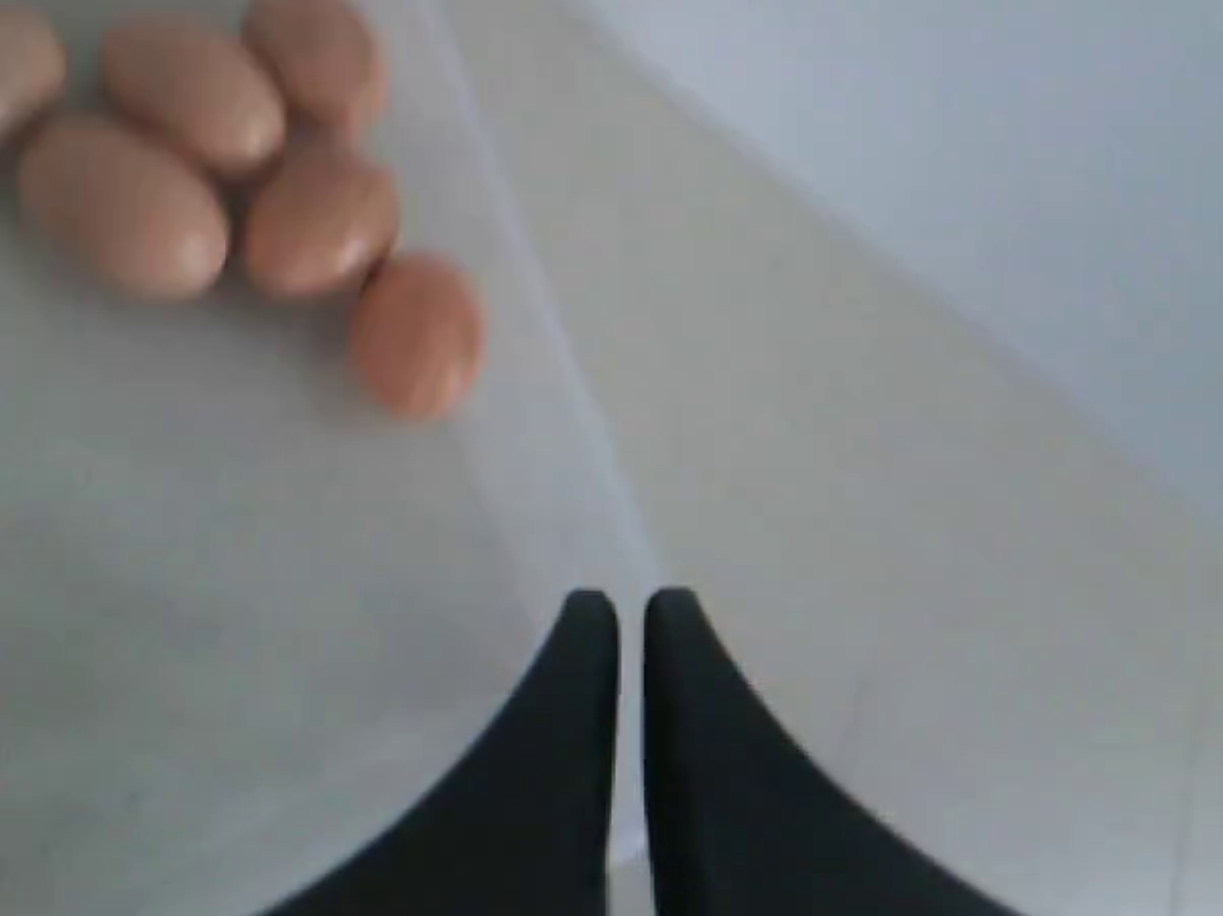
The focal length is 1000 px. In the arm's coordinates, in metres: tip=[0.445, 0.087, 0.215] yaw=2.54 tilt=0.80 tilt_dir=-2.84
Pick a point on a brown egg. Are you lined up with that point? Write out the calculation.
Brown egg: pixel (114, 200)
Going straight down, the gripper lands at: (227, 642)
Error right in the picture ≈ -0.048 m
Error up in the picture ≈ 0.116 m
Picture right, in the arm's axes = (cos(yaw), sin(yaw)) = (cos(2.54), sin(2.54)) = (-0.824, 0.566)
Picture up, in the arm's axes = (-sin(yaw), cos(yaw)) = (-0.566, -0.824)
Move = error right × picture right + error up × picture up = -0.048 × (-0.824, 0.566) + 0.116 × (-0.566, -0.824) = (-0.026, -0.123) m
Target = tip + move = (0.445, 0.087) + (-0.026, -0.123) = (0.419, -0.036) m
Distance to move = √((-0.026)² + (-0.123)²) = 0.126 m
Lined up (within 0.02 m)? 0.126 ≥ 0.02, so no
